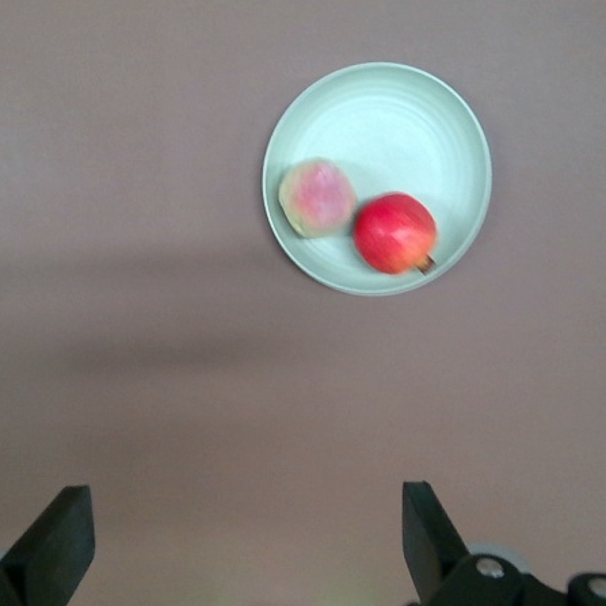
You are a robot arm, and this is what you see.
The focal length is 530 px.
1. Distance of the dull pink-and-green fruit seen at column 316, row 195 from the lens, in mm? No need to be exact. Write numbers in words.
Four hundred eighty-two millimetres
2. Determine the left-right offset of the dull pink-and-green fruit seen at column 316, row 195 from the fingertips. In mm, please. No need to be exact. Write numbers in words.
Right by forty-five millimetres
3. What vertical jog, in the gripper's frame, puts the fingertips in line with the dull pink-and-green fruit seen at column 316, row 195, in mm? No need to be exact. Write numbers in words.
Up by one hundred eighteen millimetres
